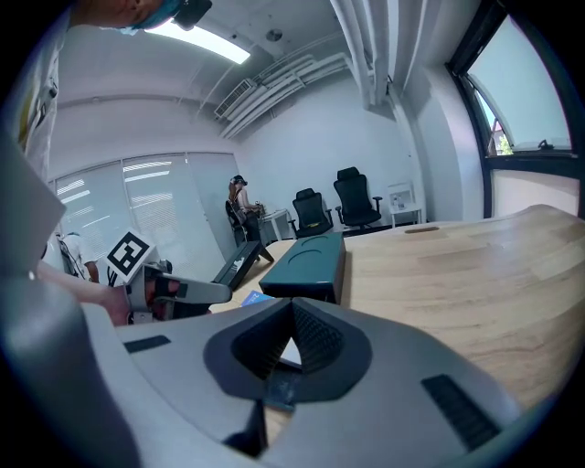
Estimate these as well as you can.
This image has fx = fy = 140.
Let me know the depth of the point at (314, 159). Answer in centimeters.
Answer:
227.4
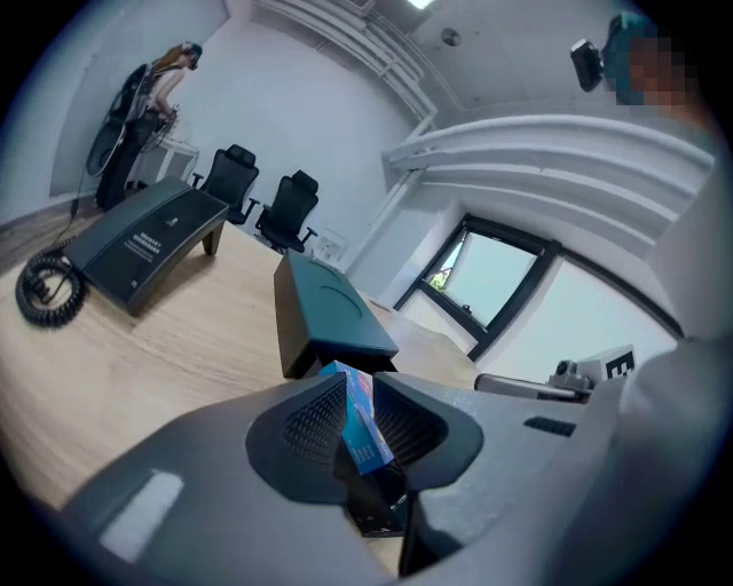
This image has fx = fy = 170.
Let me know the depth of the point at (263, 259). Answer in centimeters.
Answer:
37.6
